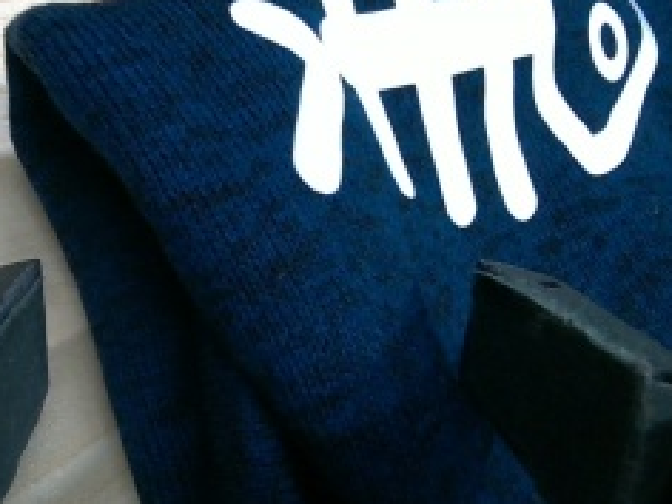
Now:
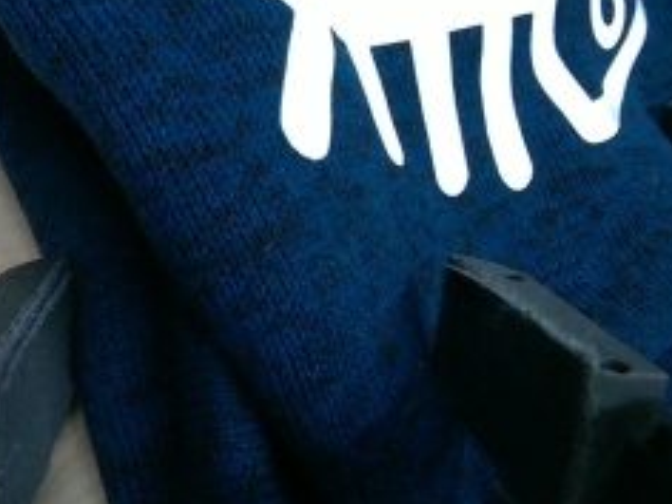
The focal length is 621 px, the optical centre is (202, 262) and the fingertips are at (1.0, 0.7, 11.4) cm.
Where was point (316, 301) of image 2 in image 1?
[326, 324]
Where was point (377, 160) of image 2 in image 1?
[388, 192]
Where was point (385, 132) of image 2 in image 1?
[395, 167]
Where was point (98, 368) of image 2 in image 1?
[131, 392]
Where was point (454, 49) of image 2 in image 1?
[457, 91]
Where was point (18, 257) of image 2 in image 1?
[57, 291]
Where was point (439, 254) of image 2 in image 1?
[456, 279]
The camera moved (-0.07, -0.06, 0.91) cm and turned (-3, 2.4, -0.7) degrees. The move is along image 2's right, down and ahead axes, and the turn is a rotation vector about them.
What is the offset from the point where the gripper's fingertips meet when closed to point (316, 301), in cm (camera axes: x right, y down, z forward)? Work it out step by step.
Match in image 1: (326, 324)
Lens distortion: small
Corrected for the turn = (326, 324) rotated by (3, -2.4, 0.7) degrees = (298, 292)
Parallax in x = 298 − 316 = -18 px
Pixels from centre = 298 − 202 = 96 px
Depth = (focal length × move right − pixels from centre × move ahead) ÷ parallax = (621 × (-0.07) − 96 × 0.91) ÷ (-18) = (-43.47 − 87.36) ÷ (-18) = -130.83 ÷ (-18) = 7.3 cm
Right of the camera = (x − centre x) × depth ÷ focal length = (316 − 202) × 7.3 ÷ 621 = 1.3 cm
Down from the camera = (y − centre y) × depth ÷ focal length = (301 − 262) × 7.3 ÷ 621 = 0.5 cm
Offset = (right, down, depth) − fingertips = (1.3, 0.5, 7.3) − (1.0, 0.7, 11.4) = (0.3, -0.2, -4.1) cm
Between the fingers? maybe
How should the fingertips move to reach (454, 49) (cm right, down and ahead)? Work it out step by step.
Match in image 1: (457, 91)
Lens distortion: small
Corrected for the turn = (457, 91) rotated by (3, -2.4, 0.7) degrees = (433, 62)
Parallax in x = 433 − 454 = -21 px
Pixels from centre = 433 − 202 = 231 px
Depth = (focal length × move right − pixels from centre × move ahead) ÷ parallax = (621 × (-0.07) − 231 × 0.91) ÷ (-21) = (-43.47 − 210.21) ÷ (-21) = -253.68 ÷ (-21) = 12.1 cm
Right of the camera = (x − centre x) × depth ÷ focal length = (454 − 202) × 12.1 ÷ 621 = 4.9 cm
Down from the camera = (y − centre y) × depth ÷ focal length = (49 − 262) × 12.1 ÷ 621 = -4.2 cm
Offset = (right, down, depth) − fingertips = (4.9, -4.2, 12.1) − (1.0, 0.7, 11.4) = (3.9, -4.9, 0.7) cm
Between the fingers? no
